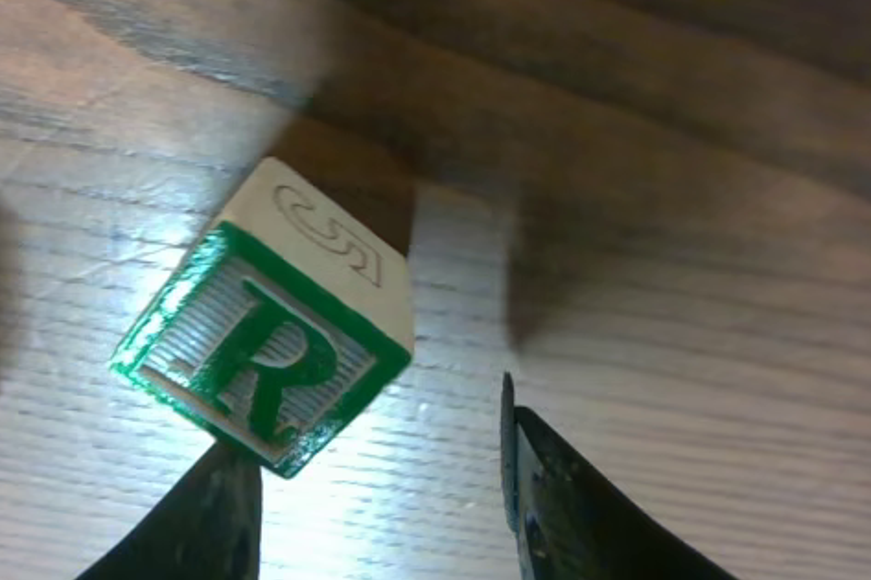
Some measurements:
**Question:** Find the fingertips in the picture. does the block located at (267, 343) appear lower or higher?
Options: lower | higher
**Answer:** higher

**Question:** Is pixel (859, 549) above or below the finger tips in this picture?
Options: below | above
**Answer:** below

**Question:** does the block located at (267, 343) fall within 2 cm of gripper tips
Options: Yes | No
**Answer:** No

